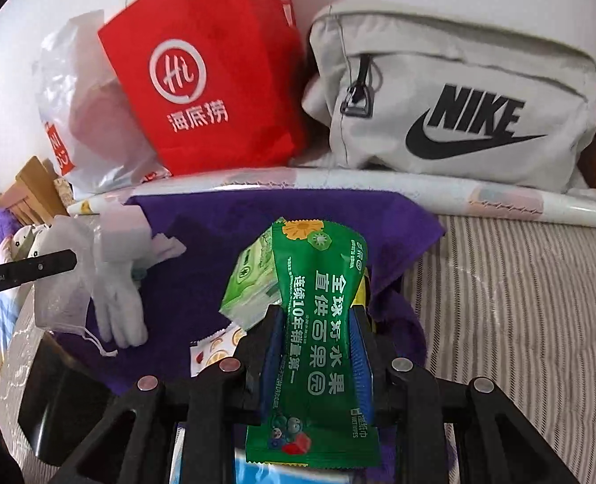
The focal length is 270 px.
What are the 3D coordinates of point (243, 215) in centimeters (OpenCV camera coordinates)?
(-5.5, -2.7, 26.9)

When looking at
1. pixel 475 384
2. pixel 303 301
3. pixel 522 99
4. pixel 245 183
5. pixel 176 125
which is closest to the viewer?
pixel 475 384

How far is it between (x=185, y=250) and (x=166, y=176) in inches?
7.63

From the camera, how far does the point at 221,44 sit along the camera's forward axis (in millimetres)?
218

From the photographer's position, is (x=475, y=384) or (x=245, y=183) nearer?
(x=475, y=384)

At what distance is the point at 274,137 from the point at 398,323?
247mm

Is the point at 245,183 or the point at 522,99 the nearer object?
the point at 522,99

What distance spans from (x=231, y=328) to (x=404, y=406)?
15.0 cm

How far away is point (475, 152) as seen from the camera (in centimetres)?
19.9

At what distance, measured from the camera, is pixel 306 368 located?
0.11 meters

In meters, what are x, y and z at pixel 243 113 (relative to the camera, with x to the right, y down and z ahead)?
(-0.064, -0.146, 0.283)

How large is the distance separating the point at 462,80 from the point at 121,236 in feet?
1.07

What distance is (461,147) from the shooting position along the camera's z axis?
203mm

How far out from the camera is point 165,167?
1.291 ft

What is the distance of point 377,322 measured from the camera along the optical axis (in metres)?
0.16

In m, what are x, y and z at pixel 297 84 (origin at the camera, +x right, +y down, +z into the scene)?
(-0.003, -0.186, 0.284)

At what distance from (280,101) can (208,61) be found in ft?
0.31

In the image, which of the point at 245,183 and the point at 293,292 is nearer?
the point at 293,292

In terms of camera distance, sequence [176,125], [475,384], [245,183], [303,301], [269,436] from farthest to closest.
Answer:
[176,125]
[245,183]
[303,301]
[269,436]
[475,384]

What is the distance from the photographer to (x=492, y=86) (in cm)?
16.4

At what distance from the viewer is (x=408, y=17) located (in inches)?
6.62

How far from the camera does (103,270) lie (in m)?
0.21

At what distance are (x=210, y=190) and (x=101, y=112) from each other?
25.5cm
